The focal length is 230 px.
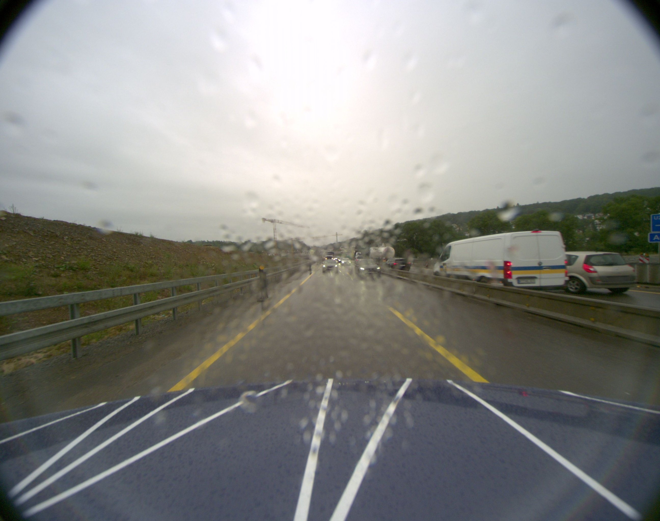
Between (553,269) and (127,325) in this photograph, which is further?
(553,269)

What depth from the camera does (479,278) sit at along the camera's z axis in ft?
28.7

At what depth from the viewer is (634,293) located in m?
7.45

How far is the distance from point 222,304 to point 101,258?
8.12 metres

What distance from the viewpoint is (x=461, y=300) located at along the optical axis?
8907mm

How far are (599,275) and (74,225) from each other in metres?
25.2

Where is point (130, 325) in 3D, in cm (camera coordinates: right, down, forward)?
(-417, 129, 482)

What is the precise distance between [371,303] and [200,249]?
22462 mm

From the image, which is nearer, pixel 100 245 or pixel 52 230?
pixel 52 230

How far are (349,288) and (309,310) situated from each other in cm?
556

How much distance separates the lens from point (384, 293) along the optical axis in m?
10.9

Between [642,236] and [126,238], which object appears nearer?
[642,236]

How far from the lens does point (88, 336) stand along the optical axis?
4.02m

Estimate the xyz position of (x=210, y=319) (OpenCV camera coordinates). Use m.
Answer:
(-3.84, 1.77, 7.34)

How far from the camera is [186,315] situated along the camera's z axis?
8.49m

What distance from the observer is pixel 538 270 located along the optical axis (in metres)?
6.55

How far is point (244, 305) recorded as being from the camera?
9.30 meters

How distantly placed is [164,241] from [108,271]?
9685 mm

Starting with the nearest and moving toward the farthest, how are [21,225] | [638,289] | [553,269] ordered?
[553,269]
[638,289]
[21,225]

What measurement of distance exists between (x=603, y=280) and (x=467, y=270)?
3.97 metres

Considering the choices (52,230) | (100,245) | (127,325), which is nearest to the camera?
(127,325)

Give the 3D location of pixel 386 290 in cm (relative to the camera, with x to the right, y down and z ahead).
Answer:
(290, 141, 1213)

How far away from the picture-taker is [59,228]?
41.3 feet
